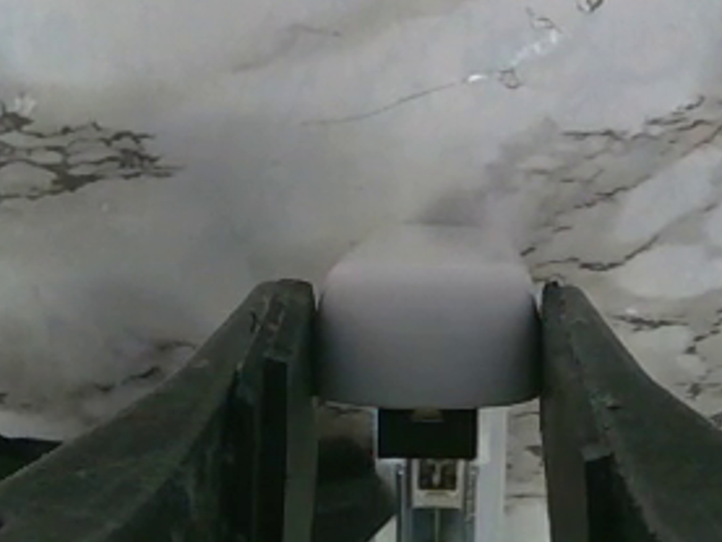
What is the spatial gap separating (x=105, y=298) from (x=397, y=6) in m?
0.100

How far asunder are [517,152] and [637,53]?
1.31 inches

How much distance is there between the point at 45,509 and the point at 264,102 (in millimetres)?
180

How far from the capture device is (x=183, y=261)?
10.63 inches

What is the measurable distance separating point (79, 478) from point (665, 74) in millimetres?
174

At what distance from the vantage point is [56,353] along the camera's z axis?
0.938 feet

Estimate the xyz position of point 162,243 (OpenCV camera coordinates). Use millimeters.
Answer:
(-45, -7, 270)

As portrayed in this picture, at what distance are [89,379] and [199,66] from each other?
8.4 centimetres

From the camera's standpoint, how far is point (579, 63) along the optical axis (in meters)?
0.233

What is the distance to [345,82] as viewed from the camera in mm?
246

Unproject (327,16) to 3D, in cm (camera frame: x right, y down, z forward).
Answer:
(-0.7, -5.5, 24.3)

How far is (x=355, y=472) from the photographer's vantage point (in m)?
0.258

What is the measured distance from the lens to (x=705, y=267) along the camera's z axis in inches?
9.50

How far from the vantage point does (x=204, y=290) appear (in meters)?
0.271

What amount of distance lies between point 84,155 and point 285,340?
15.8 centimetres

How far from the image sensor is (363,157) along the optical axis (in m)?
0.251

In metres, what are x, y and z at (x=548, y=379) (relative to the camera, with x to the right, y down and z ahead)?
(0.021, 0.012, 0.123)

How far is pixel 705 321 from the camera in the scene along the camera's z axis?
0.805 feet
